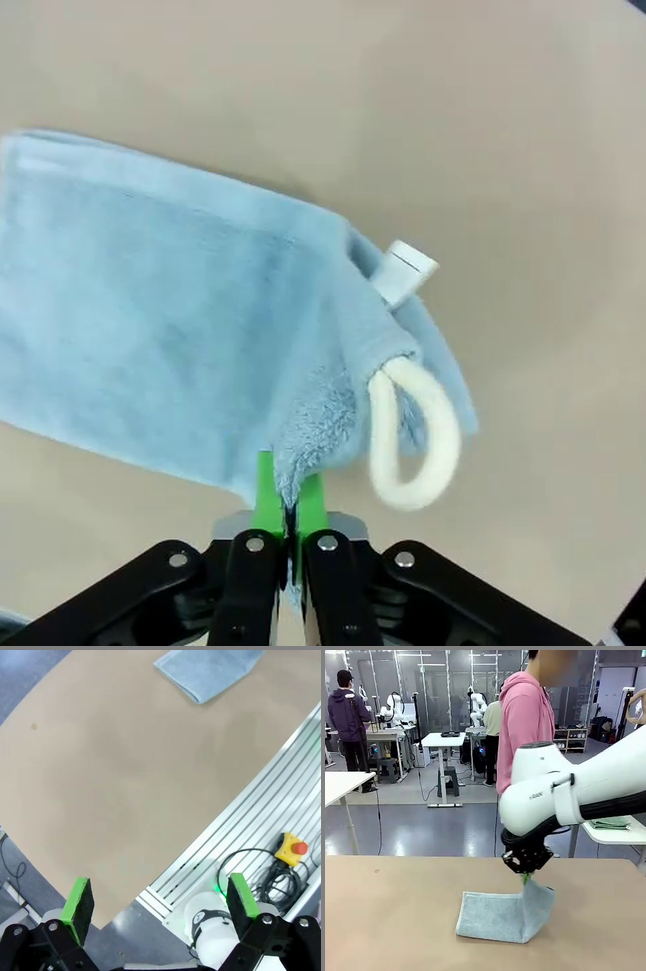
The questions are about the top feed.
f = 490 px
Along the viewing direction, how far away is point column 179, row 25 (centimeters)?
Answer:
22.1 cm.
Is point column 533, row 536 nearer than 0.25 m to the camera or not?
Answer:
No.
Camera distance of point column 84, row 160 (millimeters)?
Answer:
231 mm.
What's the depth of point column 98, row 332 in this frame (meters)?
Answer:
0.256 m.
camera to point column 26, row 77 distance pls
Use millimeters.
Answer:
214 mm.
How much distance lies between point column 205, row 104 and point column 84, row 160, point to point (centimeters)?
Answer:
7.2 cm.
